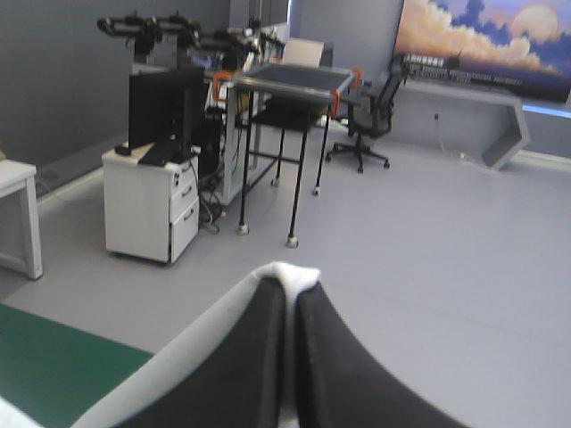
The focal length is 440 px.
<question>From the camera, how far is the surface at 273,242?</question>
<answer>The camera is 2.63 m from the surface at 273,242.</answer>
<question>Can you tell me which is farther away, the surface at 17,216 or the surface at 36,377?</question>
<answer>the surface at 17,216</answer>
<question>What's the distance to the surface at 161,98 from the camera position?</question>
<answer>Its depth is about 2.04 m.</answer>
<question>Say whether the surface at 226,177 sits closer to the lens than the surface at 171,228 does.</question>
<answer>Nope</answer>
